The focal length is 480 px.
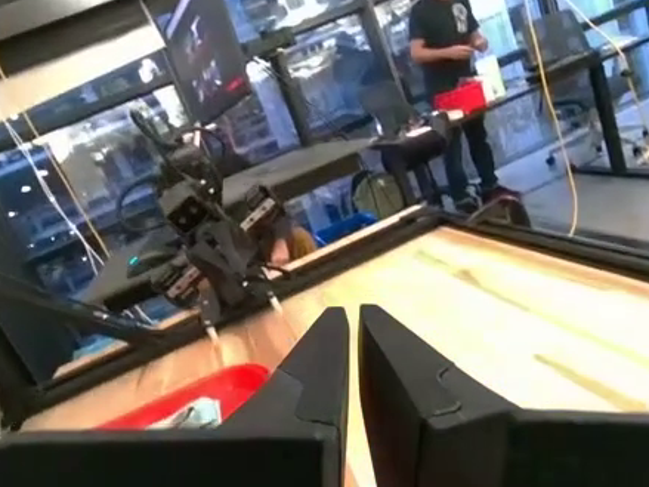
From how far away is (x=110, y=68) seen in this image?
3.21 meters

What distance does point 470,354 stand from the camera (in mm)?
448

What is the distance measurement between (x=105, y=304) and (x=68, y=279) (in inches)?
108.98

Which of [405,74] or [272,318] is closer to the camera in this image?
[272,318]

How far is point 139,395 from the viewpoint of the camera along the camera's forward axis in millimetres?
633

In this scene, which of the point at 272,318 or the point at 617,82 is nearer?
the point at 272,318

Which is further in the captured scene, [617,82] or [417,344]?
[617,82]

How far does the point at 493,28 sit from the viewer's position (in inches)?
152.94

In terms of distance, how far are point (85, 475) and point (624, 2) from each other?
513.8cm

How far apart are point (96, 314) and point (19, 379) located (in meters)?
0.15

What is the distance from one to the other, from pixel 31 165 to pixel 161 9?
1.41 meters

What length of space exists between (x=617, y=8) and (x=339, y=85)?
244.9 centimetres

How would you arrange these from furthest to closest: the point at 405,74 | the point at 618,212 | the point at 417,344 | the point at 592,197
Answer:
the point at 405,74, the point at 592,197, the point at 618,212, the point at 417,344

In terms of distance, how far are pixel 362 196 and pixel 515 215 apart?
288.9 cm

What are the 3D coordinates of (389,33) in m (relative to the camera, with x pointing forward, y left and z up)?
(3.611, -0.482, 1.568)

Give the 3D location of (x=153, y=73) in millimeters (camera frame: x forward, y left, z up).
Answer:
(3281, 1192, 1181)

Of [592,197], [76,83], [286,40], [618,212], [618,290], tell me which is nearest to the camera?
[618,290]

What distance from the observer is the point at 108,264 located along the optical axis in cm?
144.4

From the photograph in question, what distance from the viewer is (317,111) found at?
3.65 metres

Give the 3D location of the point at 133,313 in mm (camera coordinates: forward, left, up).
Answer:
(1070, 433, -157)

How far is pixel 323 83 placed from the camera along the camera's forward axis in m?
3.63

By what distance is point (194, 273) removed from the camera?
585 millimetres

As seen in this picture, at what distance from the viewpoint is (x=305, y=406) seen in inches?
2.46
